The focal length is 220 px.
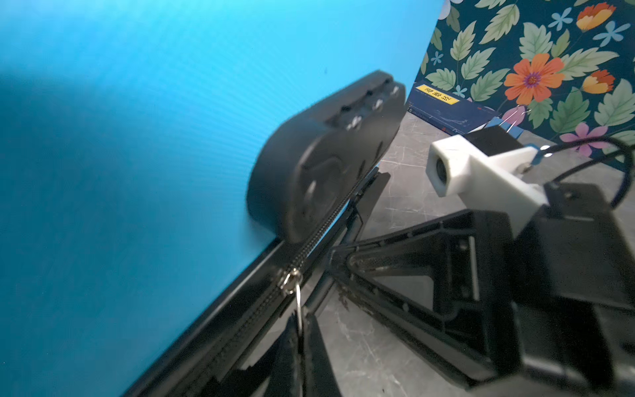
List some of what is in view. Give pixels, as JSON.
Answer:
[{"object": "black lock housing", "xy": [326, 154]}]

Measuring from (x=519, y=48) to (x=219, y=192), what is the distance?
0.677 meters

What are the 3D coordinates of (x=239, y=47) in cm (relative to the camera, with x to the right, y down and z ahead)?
(-1.2, -2.7, 4.2)

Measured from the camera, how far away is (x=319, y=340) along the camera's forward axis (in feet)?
0.248

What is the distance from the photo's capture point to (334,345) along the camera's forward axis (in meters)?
0.169

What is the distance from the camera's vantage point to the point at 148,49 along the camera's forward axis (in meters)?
0.034

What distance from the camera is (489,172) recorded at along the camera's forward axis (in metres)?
0.127

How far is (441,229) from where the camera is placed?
0.110 metres

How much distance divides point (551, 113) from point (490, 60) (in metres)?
0.160

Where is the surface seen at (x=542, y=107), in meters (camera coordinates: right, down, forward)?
(0.491, -0.179, 0.458)

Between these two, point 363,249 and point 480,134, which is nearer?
point 363,249

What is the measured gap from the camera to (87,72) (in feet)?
0.105

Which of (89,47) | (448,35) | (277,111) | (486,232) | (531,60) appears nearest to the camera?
(89,47)

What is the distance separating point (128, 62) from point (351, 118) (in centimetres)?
4.9

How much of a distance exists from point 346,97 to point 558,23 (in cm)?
62.6

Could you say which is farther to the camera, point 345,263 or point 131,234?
point 345,263

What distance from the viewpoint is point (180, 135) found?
4.1 centimetres

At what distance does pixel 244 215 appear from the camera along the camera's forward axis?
2.48 inches
